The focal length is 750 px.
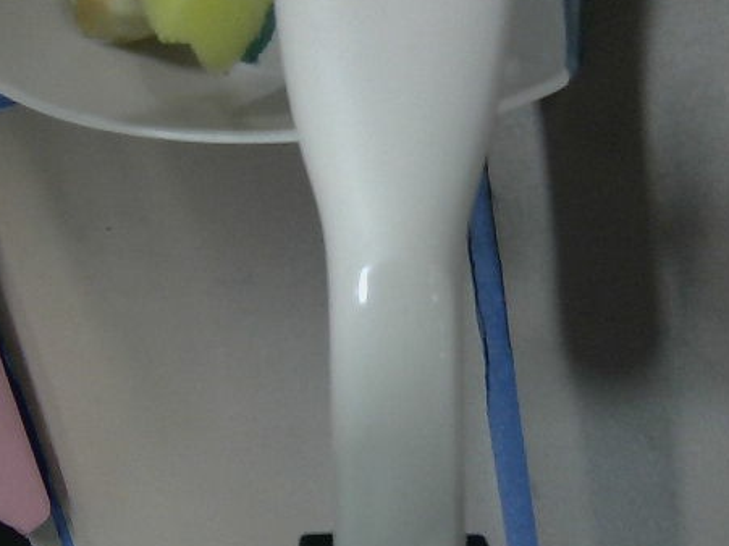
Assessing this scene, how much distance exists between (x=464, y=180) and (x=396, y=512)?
2.27 inches

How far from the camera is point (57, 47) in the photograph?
19.9cm

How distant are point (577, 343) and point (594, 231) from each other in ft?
0.103

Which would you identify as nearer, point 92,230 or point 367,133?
point 367,133

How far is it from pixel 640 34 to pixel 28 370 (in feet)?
0.934

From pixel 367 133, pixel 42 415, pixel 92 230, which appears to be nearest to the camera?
pixel 367 133

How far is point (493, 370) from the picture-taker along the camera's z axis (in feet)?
0.714

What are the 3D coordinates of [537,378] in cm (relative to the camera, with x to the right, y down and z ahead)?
(4.9, 3.0, 21.2)

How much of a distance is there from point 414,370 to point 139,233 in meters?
0.173

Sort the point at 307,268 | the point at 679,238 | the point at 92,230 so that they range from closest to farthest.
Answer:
1. the point at 679,238
2. the point at 307,268
3. the point at 92,230

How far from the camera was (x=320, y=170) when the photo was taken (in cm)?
13.1

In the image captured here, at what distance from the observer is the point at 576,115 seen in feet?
0.608

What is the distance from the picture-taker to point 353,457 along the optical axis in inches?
5.05

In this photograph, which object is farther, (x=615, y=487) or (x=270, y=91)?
(x=615, y=487)

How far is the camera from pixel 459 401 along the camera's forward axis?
0.131m

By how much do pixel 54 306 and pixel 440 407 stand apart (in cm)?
23.1

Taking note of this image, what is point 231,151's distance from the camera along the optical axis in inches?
9.41

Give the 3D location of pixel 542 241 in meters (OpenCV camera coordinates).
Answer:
(0.046, -0.008, 0.199)

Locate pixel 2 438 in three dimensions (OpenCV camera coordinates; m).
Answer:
(-0.166, 0.076, 0.335)

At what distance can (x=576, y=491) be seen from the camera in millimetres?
217

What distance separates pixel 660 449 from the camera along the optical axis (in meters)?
0.201

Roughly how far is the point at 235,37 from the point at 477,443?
135mm

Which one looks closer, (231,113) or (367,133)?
(367,133)
